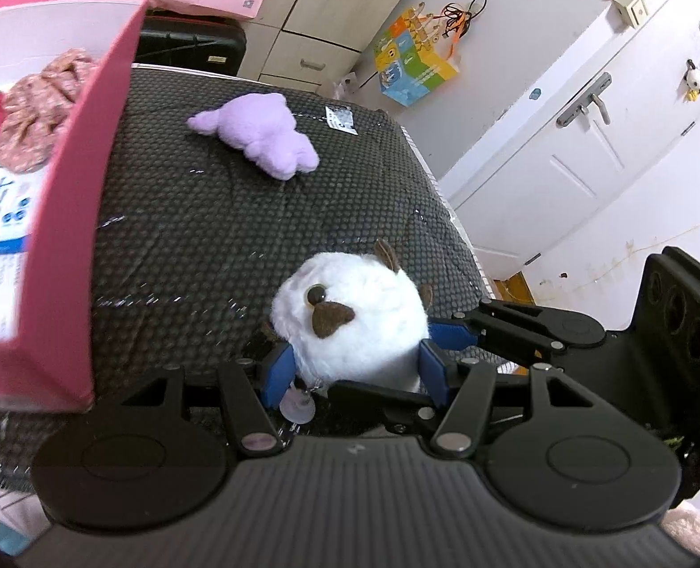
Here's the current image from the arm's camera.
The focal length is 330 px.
| the spot at [254, 24] distance to camera (m) | 0.76 |
| the pink box at pixel [74, 216] distance to camera (m) | 0.10 |
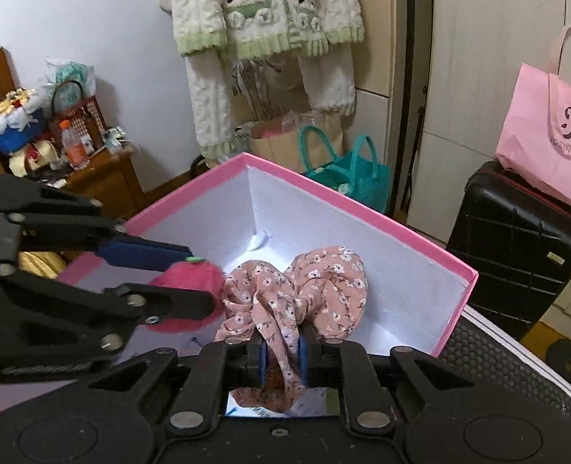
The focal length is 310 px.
| the bunched pink floral cloth at pixel [326, 286] distance to camera (m) | 0.16 |
| the cluttered wooden cabinet at pixel [106, 176] distance to camera (m) | 0.89 |
